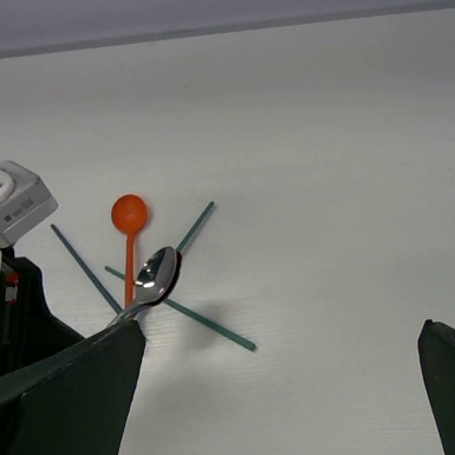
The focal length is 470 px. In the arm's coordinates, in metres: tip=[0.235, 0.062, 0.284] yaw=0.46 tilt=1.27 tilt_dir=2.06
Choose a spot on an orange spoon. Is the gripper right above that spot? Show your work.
Orange spoon: at (130, 208)
Spot straight below the gripper: (311, 422)
Gap right in the image: about -0.190 m
Gap up in the image: about 0.220 m
Image right, in the arm's axes = (cos(yaw), sin(yaw)) = (cos(0.46), sin(0.46)) = (0.896, 0.444)
Image up, in the arm's axes = (-sin(yaw), cos(yaw)) = (-0.444, 0.896)
Move = gap right * image right + gap up * image up = -0.190 * (0.896, 0.444) + 0.220 * (-0.444, 0.896) = (-0.268, 0.113) m
Goal = tip + move = (0.235, 0.062) + (-0.268, 0.113) = (-0.033, 0.175) m
Distance to move = sqrt((-0.268)^2 + 0.113^2) = 0.291 m
Lined up (within 0.02 m)? 0.291 >= 0.02, so no
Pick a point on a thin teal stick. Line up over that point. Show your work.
Thin teal stick: at (177, 306)
Spot straight below the gripper: (311, 422)
Gap right in the image: about -0.131 m
Gap up in the image: about 0.110 m
Image right, in the arm's axes = (cos(yaw), sin(yaw)) = (cos(0.46), sin(0.46)) = (0.896, 0.444)
Image up, in the arm's axes = (-sin(yaw), cos(yaw)) = (-0.444, 0.896)
Move = gap right * image right + gap up * image up = -0.131 * (0.896, 0.444) + 0.110 * (-0.444, 0.896) = (-0.166, 0.040) m
Goal = tip + move = (0.235, 0.062) + (-0.166, 0.040) = (0.069, 0.102) m
Distance to move = sqrt((-0.166)^2 + 0.040^2) = 0.171 m
Lined up before moving (within 0.02 m)? 0.171 >= 0.02, so no
